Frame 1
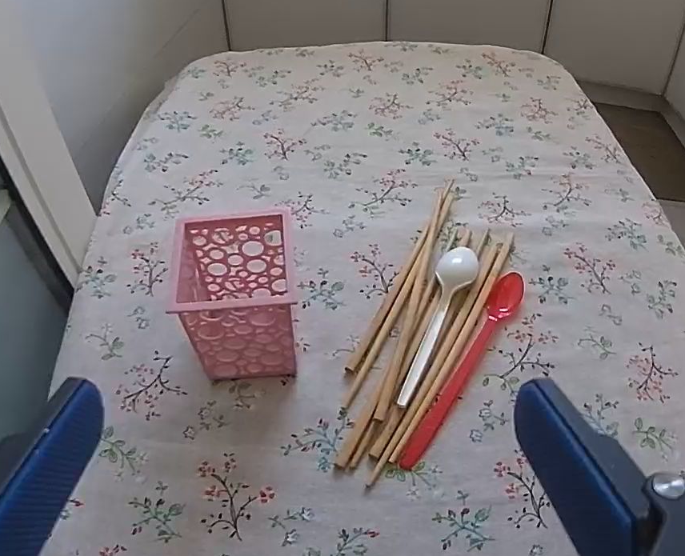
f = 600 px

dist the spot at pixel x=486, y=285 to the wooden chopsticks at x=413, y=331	78mm.
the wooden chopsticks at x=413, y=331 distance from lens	372mm.
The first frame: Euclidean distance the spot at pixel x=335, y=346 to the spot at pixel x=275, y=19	953mm.
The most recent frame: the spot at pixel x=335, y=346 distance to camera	367mm.
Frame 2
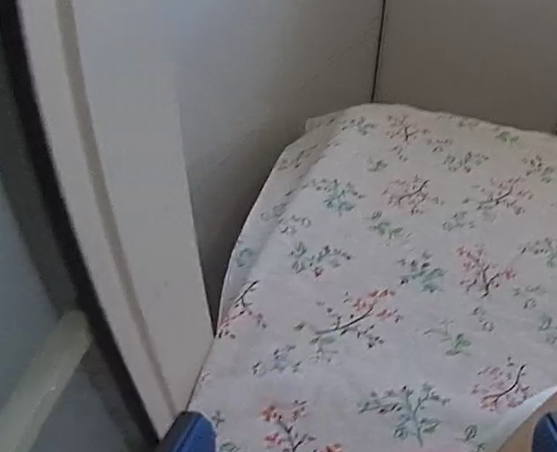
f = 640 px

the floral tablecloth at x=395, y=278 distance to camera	388mm.
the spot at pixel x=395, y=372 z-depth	321mm.
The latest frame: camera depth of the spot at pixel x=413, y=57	983mm.
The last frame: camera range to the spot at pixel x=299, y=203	430mm.
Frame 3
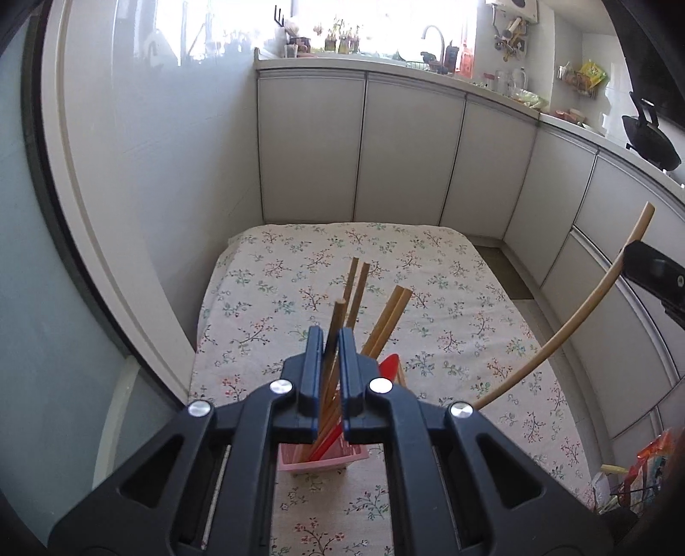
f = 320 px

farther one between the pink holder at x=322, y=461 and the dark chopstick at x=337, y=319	The pink holder.
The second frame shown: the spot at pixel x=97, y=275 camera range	190mm.
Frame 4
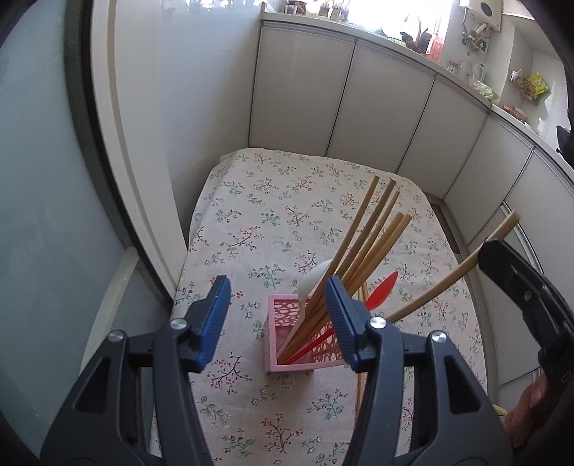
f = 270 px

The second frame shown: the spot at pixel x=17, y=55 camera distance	132mm.
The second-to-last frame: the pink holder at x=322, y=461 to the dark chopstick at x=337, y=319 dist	147mm.
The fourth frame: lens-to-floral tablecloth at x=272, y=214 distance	425mm.
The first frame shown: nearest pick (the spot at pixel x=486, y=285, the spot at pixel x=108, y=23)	The spot at pixel x=486, y=285.
